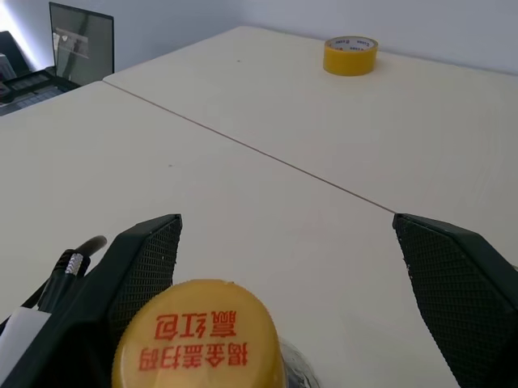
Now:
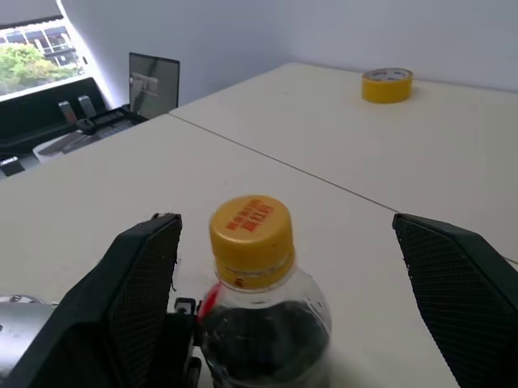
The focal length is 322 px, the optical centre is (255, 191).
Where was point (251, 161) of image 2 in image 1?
[204, 141]
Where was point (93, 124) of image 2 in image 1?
[9, 89]
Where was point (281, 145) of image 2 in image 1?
[238, 122]
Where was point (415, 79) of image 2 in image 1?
[379, 50]
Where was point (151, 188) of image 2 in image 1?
[83, 176]
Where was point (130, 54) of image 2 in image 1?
[51, 4]
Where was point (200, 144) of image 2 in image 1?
[142, 119]
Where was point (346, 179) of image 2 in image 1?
[315, 164]
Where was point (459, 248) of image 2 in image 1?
on the gripper
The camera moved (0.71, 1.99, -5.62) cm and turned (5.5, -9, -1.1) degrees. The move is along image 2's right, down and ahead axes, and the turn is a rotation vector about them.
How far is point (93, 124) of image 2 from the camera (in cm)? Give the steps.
Match in image 1: (9, 89)
Lens distortion: small
Without the rotation = (9, 89) rotated by (-5.5, 9, 1.1) degrees = (87, 126)
Disparity in x = 87 - 93 = -6 px, too small to triangulate
Depth: about 96.9 cm
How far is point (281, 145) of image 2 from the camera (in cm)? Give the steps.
Match in image 1: (238, 122)
Lens distortion: small
Without the rotation = (238, 122) rotated by (-5.5, 9, 1.1) degrees = (290, 154)
Disparity in x = 290 - 281 = 9 px, too small to triangulate
Depth: about 48.5 cm
